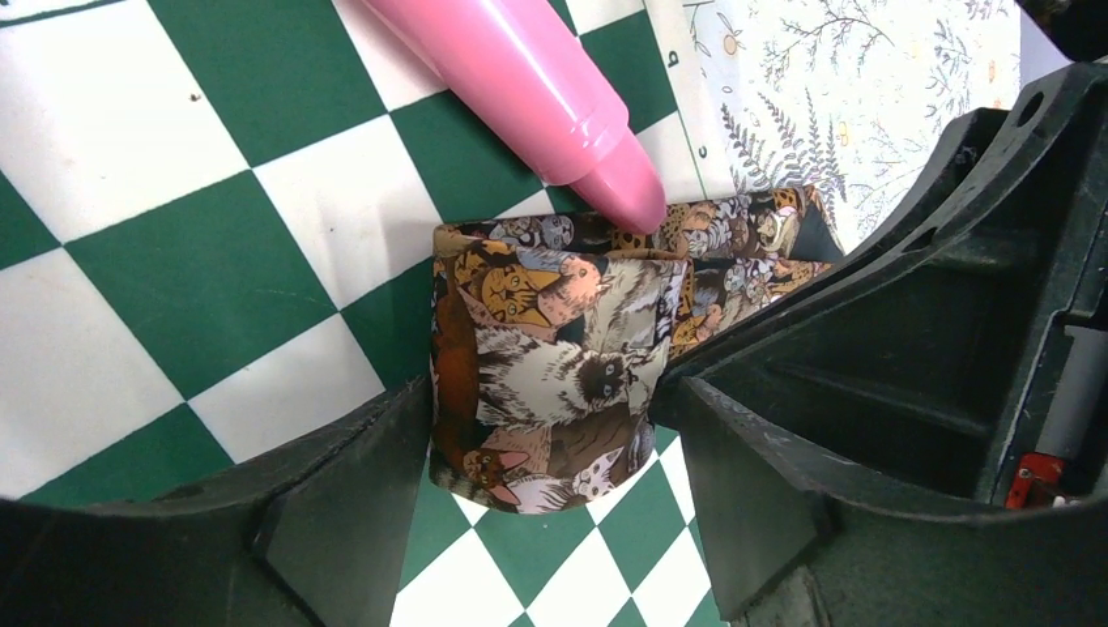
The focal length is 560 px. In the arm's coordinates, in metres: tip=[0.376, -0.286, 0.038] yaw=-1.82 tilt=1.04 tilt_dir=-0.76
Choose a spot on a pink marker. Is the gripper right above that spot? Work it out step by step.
Pink marker: pixel (498, 46)
Going straight down, the gripper lands at: (548, 390)
Offset right in the picture ≈ -0.020 m
Offset up in the picture ≈ 0.083 m
Picture right, in the arm's axes = (cos(yaw), sin(yaw)) = (cos(-1.82), sin(-1.82)) = (-0.247, -0.969)
Picture up, in the arm's axes = (-sin(yaw), cos(yaw)) = (0.969, -0.247)
Move = offset right · picture right + offset up · picture up = -0.020 · (-0.247, -0.969) + 0.083 · (0.969, -0.247) = (0.085, -0.001) m
New position = tip + move = (0.376, -0.286) + (0.085, -0.001) = (0.461, -0.287) m
Length of the move = √(0.085² + (-0.001)²) = 0.085 m
Lined up (within 0.02 m)? 0.085 ≥ 0.02, so no
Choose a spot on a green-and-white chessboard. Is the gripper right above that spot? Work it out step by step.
Green-and-white chessboard: pixel (243, 156)
Going straight down, the gripper lands at: (548, 390)
Offset right in the picture ≈ -0.068 m
Offset up in the picture ≈ 0.055 m
Picture right, in the arm's axes = (cos(yaw), sin(yaw)) = (cos(-1.82), sin(-1.82)) = (-0.247, -0.969)
Picture up, in the arm's axes = (-sin(yaw), cos(yaw)) = (0.969, -0.247)
Move = offset right · picture right + offset up · picture up = -0.068 · (-0.247, -0.969) + 0.055 · (0.969, -0.247) = (0.070, 0.052) m
New position = tip + move = (0.376, -0.286) + (0.070, 0.052) = (0.446, -0.234) m
Length of the move = √(0.070² + 0.052²) = 0.087 m
Lined up (within 0.02 m)? 0.087 ≥ 0.02, so no
